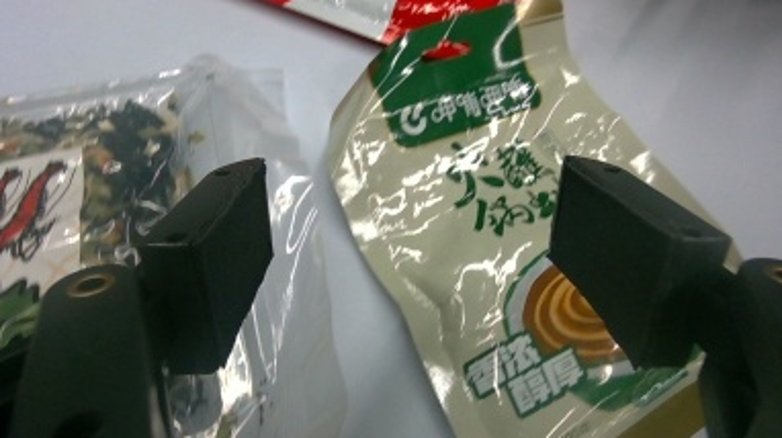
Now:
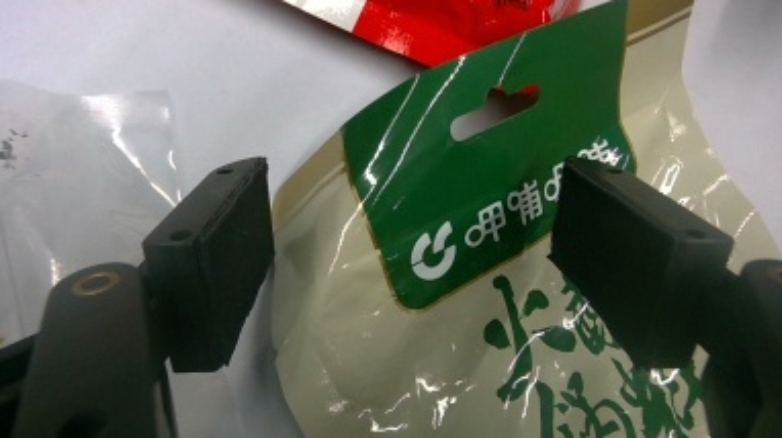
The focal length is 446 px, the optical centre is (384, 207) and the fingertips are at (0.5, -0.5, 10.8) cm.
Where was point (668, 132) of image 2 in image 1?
[563, 80]
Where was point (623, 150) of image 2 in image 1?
[531, 85]
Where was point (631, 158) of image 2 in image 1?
[537, 90]
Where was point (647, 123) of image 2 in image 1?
[547, 73]
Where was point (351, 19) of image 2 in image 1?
[380, 35]
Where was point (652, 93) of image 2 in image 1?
[550, 57]
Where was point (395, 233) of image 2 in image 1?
[392, 104]
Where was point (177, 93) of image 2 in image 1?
[285, 69]
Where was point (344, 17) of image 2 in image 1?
[376, 34]
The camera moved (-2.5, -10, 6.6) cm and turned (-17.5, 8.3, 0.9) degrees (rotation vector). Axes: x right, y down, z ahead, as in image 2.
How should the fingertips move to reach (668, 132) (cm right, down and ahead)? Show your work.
In image 1: (563, 80)
Lens distortion: small
Without the rotation = (563, 80) rotated by (17.5, -8.3, -0.9) degrees = (508, -79)
Shift in y = -79 - 132 = -211 px
Pixels from centre = -79 - 207 = -286 px
Depth = (focal length · move down - pixels from centre · move ahead) / shift = (446 · (-10) - (-286) · 6.6) / (-211) = (-4460 - (-1887.6)) / (-211) = -2572.4 / (-211) = 12.2 cm
Right of the camera = (x - centre x) · depth / focal length = (668 - 384) · 12.2 / 446 = 7.8 cm
Down from the camera = (y - centre y) · depth / focal length = (132 - 207) · 12.2 / 446 = -2.1 cm
From the fingertips = (right, down, depth) - fingertips = (7.8, -2.1, 12.2) - (0.5, -0.5, 10.8) = (7.3, -1.6, 1.4) cm
Is that point where the fingertips would close? no
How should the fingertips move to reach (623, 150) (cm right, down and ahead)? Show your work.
In image 1: (531, 85)
Lens distortion: small
Without the rotation = (531, 85) rotated by (17.5, -8.3, -0.9) degrees = (474, -74)
Shift in y = -74 - 150 = -224 px
Pixels from centre = -74 - 207 = -281 px
Depth = (focal length · move down - pixels from centre · move ahead) / shift = (446 · (-10) - (-281) · 6.6) / (-224) = (-4460 - (-1854.6)) / (-224) = -2605.4 / (-224) = 11.6 cm
Right of the camera = (x - centre x) · depth / focal length = (623 - 384) · 11.6 / 446 = 6.2 cm
Down from the camera = (y - centre y) · depth / focal length = (150 - 207) · 11.6 / 446 = -1.5 cm
From the fingertips = (right, down, depth) - fingertips = (6.2, -1.5, 11.6) - (0.5, -0.5, 10.8) = (5.7, -1.0, 0.8) cm
Is that point where the fingertips would close? no
